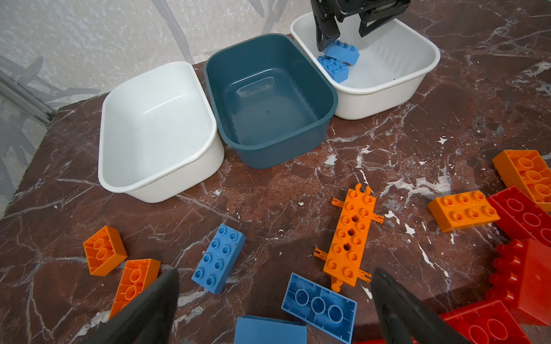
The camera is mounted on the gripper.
Prompt: Determine whether the studs-up blue brick @ (211, 274) is within 310 mm of the end-effector fingertips.
Response: Yep

Prompt: How far must the jaws travel forward to reach the level of the white tub @ (161, 149), in mm? No need to be exact. Answer in a sentence.
Response: The white tub @ (161, 149) lies ahead of the gripper tips, along the gripper axis, by 265 mm.

Prompt: How far is the white tub @ (161, 149) displaced sideways from the gripper fingers, in mm? No need to be exact. Answer in a sentence.
Response: Measured sideways from the fingers, the position of the white tub @ (161, 149) is 197 mm left.

